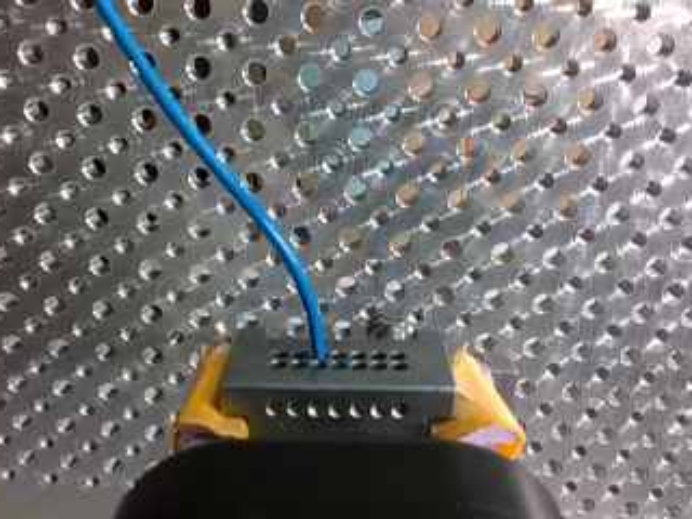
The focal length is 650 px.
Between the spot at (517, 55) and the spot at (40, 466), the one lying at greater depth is the spot at (40, 466).
